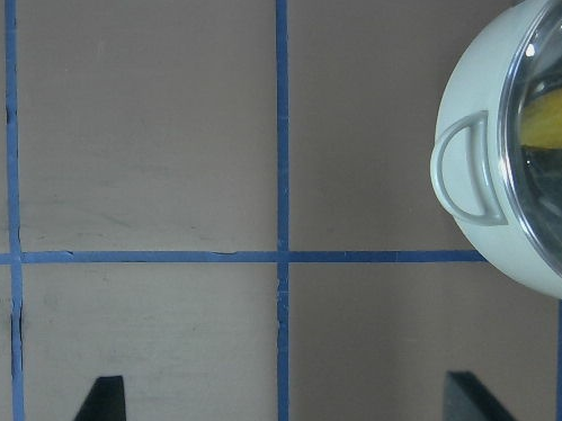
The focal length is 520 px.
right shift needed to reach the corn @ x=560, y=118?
Yes
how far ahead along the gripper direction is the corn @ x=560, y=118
0.204 m
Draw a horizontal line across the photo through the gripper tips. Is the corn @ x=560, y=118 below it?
No
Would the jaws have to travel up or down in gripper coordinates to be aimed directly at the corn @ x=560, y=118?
Up
